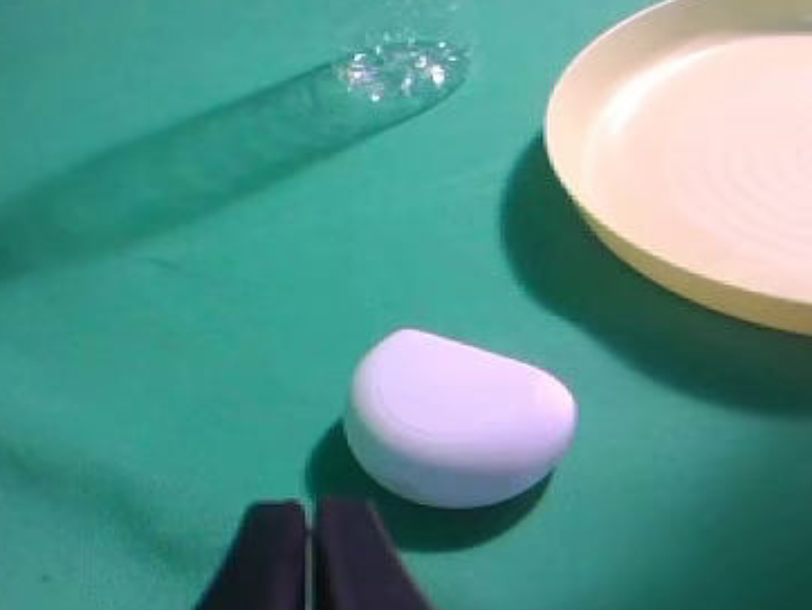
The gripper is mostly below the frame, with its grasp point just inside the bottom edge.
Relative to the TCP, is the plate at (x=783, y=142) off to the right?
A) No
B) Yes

B

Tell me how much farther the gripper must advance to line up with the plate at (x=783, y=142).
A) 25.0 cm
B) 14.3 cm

A

